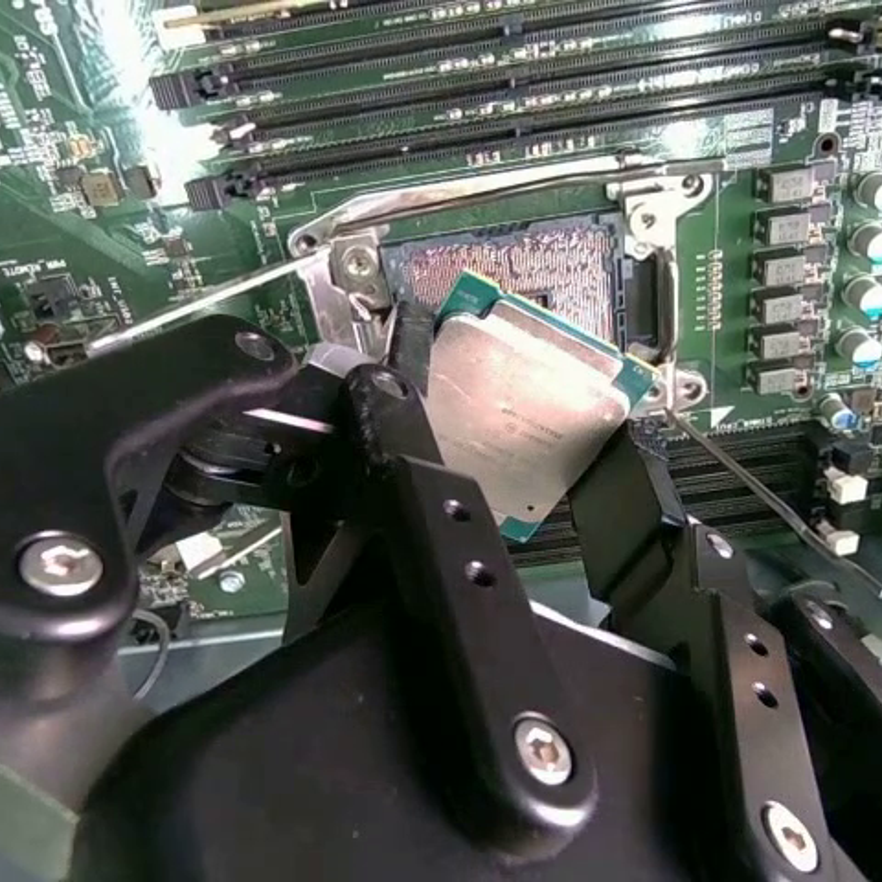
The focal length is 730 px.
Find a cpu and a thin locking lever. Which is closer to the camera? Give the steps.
Cpu: at (530, 408), depth ≈ 14.4 cm
Thin locking lever: at (765, 497), depth ≈ 21.5 cm
Depths: 14.4 < 21.5
Closer to the camera: cpu
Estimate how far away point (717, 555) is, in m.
0.116
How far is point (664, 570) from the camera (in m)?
0.117
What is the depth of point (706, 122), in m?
0.166
